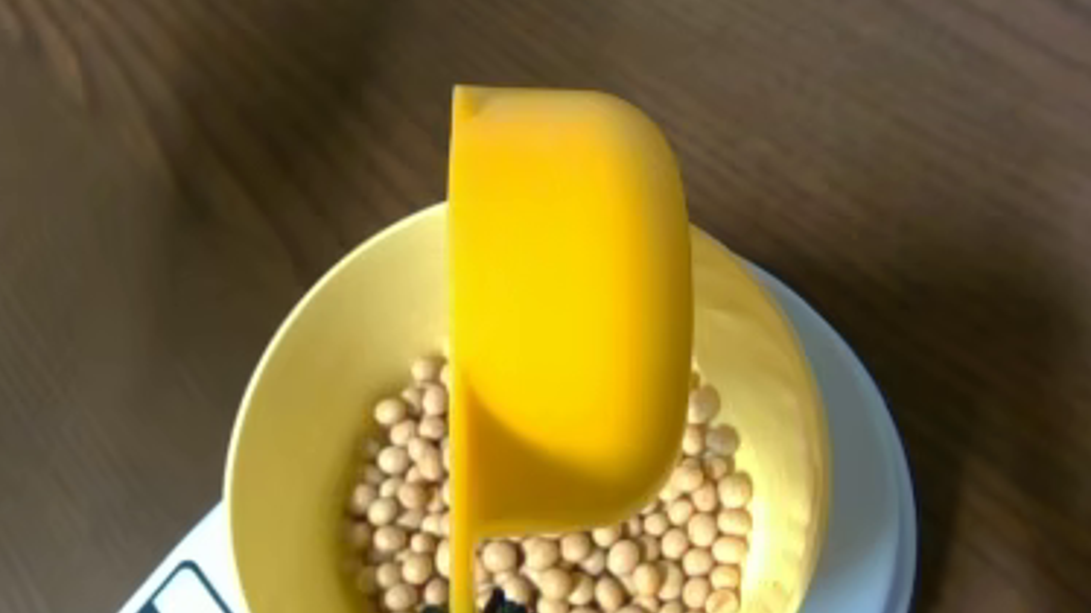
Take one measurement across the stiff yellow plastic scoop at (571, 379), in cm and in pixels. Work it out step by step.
True span ≈ 2.6 cm
Opposite edges: (453, 379), (686, 379)
Span in the image = 686 − 453 = 233 px
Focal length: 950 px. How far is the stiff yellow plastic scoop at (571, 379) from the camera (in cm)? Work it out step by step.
Depth = focal length × true span / span in the image = 950 × 2.6 / 233 = 10.6 cm
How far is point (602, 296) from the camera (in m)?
0.100
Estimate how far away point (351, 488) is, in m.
0.222
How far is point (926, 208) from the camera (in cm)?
26.3
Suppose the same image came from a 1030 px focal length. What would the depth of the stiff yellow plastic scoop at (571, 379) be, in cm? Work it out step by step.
Depth = focal length × true span / span in the image = 1030 × 2.6 / 233 = 11.5 cm
